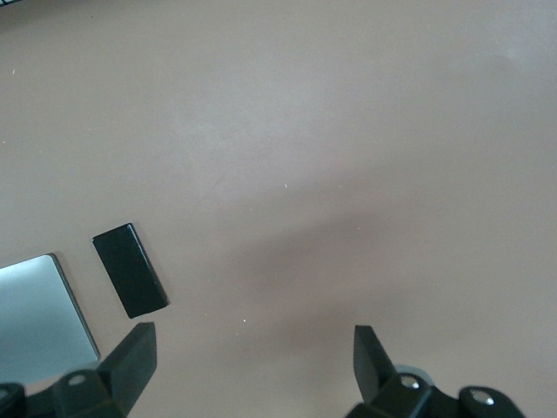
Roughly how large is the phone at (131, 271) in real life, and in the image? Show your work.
Actual span ≈ 15.7 cm
Endpoints: (111, 230), (150, 311)
Span in pixels = sqrt((150 - 111)^2 + (311 - 230)^2) = 90 px
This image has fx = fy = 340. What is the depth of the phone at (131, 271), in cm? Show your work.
Depth = focal length * actual span / span in pixels = 340 * 15.7 / 90 = 59.3 cm
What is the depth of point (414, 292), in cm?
58.8
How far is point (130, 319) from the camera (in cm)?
59.4
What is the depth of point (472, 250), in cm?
57.7
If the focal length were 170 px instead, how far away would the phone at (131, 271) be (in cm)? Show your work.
Depth = focal length * actual span / span in pixels = 170 * 15.7 / 90 = 29.7 cm
